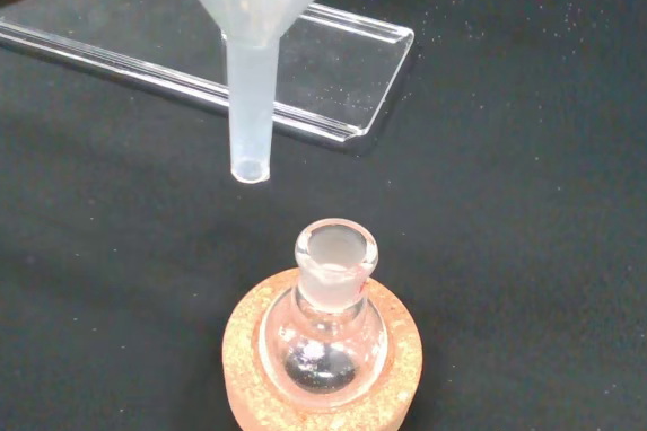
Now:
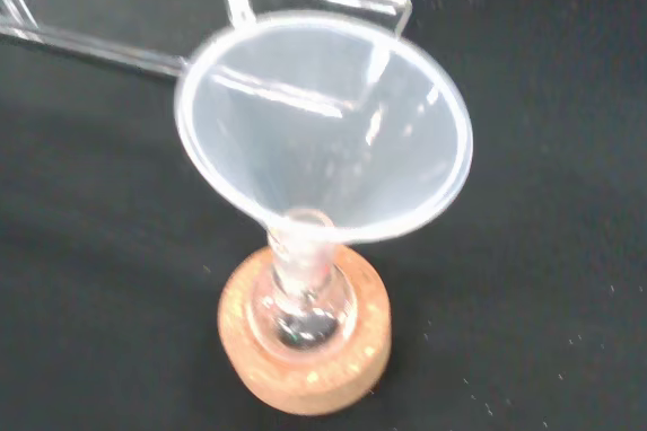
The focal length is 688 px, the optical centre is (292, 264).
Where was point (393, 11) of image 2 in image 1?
[394, 41]
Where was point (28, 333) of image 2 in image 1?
out of view
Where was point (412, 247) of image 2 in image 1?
[428, 282]
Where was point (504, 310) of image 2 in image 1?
[532, 354]
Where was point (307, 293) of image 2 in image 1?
[334, 325]
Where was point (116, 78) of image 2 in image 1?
[89, 81]
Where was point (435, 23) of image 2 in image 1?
[436, 53]
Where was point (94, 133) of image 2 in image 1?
[62, 139]
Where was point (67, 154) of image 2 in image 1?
[29, 159]
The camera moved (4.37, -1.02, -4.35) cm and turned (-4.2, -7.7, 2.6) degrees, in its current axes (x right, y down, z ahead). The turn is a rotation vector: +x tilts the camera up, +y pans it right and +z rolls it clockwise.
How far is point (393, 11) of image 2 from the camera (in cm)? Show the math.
In image 1: (394, 41)
Lens distortion: small
Without the rotation = (394, 41) rotated by (4.2, 7.7, -2.6) degrees = (483, -31)
Parallax in x = 483 − 393 = 90 px
Pixels from centre = 483 − 292 = 191 px
Depth = (focal length × move right − pixels from centre × move ahead) / parallax = (688 × 4.37 − 191 × (-4.35)) / 90 = (3006.56 − (-830.85)) / 90 = 3837.41 / 90 = 42.6 cm
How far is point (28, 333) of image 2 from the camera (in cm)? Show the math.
In image 1: out of view, so can't triangulate
Depth ≈ 35.5 cm
